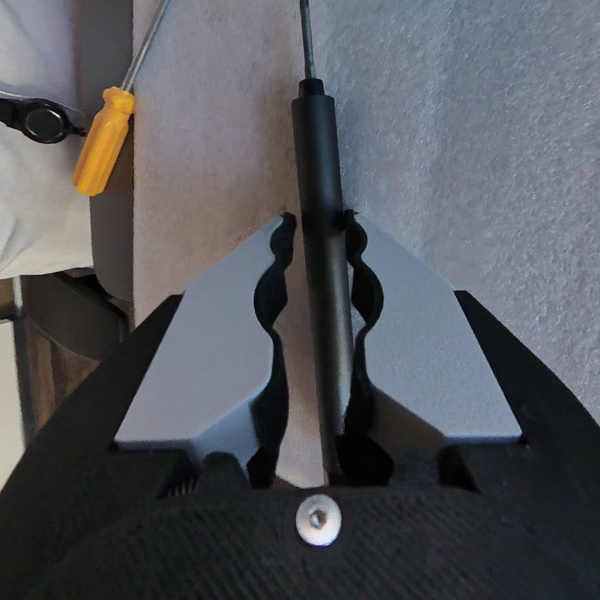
> How far into the scene is the foam at (563, 139), counting from the camera? (in cm) Number only.
10.6
> What depth would a depth sensor at the camera report for the surface at (278, 72)? (in cm) Number only.
15.4
> Is it more than 40 cm from the camera to the yellow-handled screwdriver at (104, 139)?
No.
> depth of the black screwdriver at (315, 149)
(in cm) Number only.
13.5
> distance from camera to the surface at (572, 366)? (in cm) Number only.
12.0
